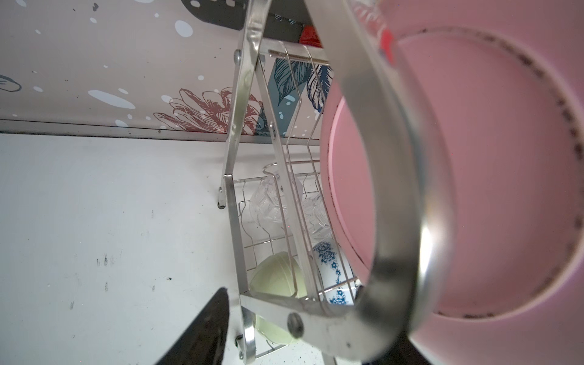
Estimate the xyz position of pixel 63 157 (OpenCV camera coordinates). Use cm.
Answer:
(-39.7, -3.4, 35.8)

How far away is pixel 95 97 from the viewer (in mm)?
370

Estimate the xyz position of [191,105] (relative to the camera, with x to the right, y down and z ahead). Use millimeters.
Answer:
(-209, -142, 430)

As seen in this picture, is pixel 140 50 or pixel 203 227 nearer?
pixel 140 50

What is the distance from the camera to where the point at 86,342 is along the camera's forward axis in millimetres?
285

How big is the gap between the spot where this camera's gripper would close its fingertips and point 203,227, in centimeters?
34.9

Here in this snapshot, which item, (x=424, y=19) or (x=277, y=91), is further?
(x=277, y=91)

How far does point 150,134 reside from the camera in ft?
1.454

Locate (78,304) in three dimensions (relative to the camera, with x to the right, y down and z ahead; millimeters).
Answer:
(-307, 172, 297)

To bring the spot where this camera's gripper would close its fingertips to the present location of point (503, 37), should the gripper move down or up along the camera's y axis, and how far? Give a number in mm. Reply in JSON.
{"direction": "up", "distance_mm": 93}

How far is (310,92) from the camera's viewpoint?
47.3 centimetres

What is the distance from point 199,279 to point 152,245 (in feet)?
0.321

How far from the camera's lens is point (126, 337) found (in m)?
0.301

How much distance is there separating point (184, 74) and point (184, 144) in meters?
0.136

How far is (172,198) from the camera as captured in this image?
398 mm

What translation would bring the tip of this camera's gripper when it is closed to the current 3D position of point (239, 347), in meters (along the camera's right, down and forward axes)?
(-0.085, 0.213, 0.248)

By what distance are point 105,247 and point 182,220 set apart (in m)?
0.115

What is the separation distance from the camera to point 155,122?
447 millimetres

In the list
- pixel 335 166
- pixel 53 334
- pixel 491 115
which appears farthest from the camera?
pixel 53 334

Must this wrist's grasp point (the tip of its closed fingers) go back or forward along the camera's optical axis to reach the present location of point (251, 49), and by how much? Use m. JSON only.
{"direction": "forward", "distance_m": 0.056}

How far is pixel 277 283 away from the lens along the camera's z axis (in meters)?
0.270

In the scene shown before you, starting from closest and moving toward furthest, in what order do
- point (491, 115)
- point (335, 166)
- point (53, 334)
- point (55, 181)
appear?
point (491, 115)
point (335, 166)
point (53, 334)
point (55, 181)

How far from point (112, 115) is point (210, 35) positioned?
26.0cm

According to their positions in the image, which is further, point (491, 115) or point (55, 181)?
point (55, 181)

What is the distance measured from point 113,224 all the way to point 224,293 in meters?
0.376

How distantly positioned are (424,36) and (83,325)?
475mm

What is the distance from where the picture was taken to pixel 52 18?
0.265m
